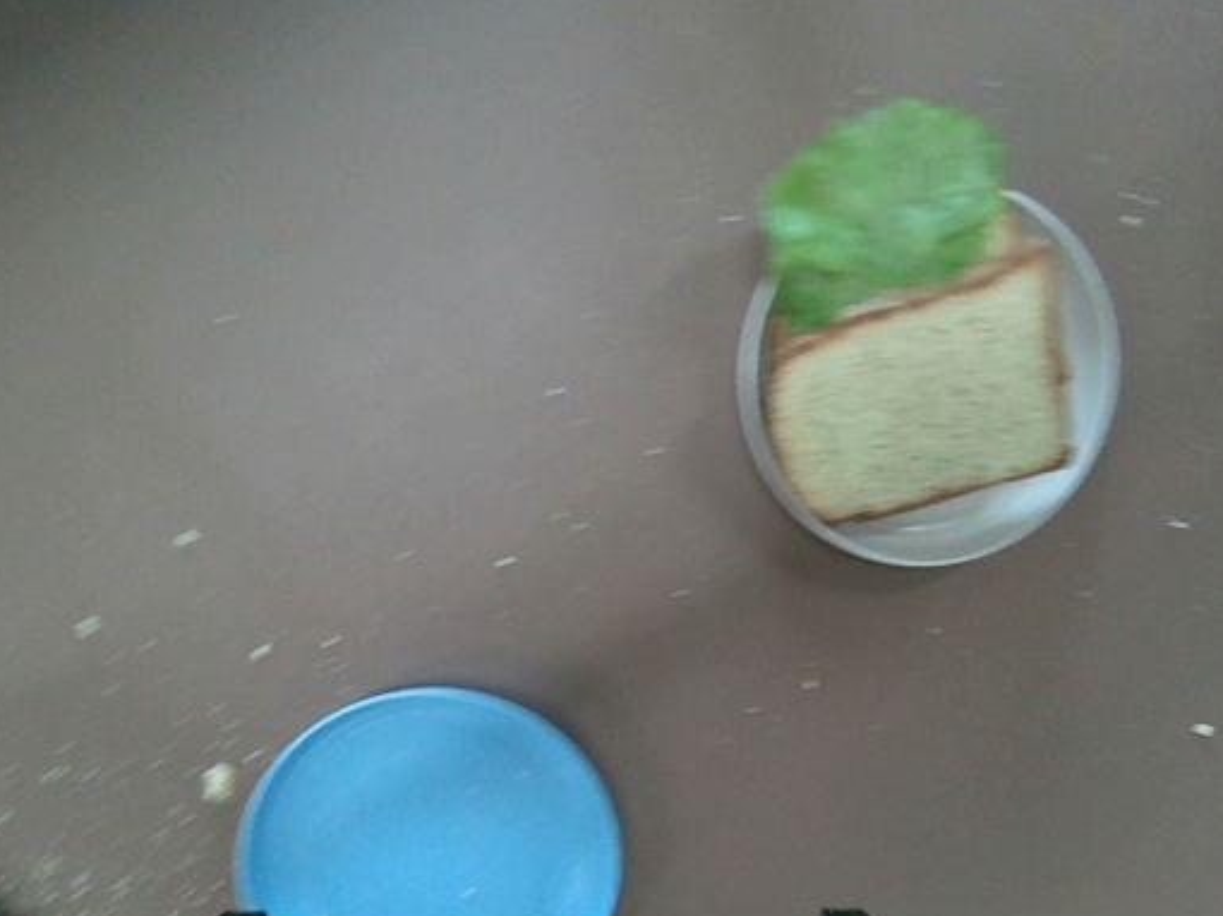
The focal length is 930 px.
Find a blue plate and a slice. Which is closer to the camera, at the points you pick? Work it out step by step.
Blue plate: at (432, 842), depth ≈ 50.6 cm
Slice: at (926, 399), depth ≈ 45.5 cm
Compare the depths: 45.5 < 50.6
Closer: slice
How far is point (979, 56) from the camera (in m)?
0.48
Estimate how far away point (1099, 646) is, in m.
0.53
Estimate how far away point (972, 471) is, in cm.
46.8
